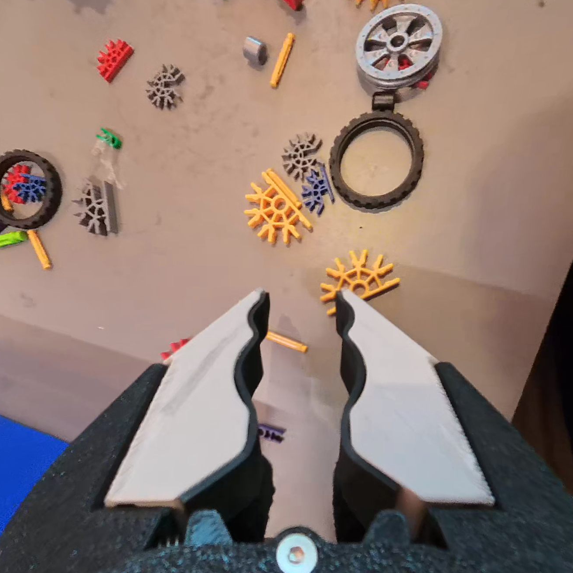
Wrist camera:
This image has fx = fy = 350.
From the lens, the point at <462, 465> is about 6.2 cm away.
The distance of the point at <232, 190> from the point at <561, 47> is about 16.4 cm.
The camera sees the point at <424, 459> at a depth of 6.4 cm.
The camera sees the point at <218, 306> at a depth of 19.1 cm.
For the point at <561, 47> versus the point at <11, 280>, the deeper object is the point at <11, 280>.
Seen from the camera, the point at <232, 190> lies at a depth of 19.7 cm.
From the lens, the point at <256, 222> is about 18.7 cm away.
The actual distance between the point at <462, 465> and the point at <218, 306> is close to 14.9 cm.
